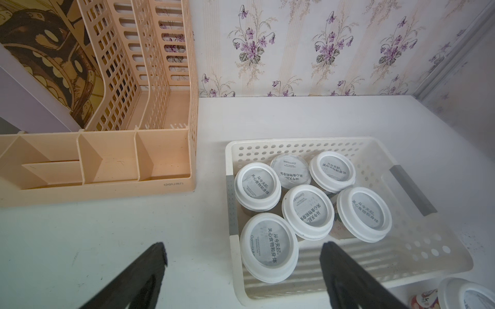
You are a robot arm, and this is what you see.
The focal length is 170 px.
Does a 20 cm opening suffice to grasp the yogurt cup at <269, 241> across its width?
Yes

Tell me which of the grey strip at <406, 182> and the yogurt cup at <269, 241> sits nearer to the lens.
yogurt cup

In this picture, how far from the camera is the basket at <420, 252> in cm? A rough figure will do. Digits only.
26

Estimate, in the real 3D scene, the distance from the yogurt cup at <269, 241> to the grey strip at <406, 182>. Give it in cm. A rough figure will do. Digits only.
25

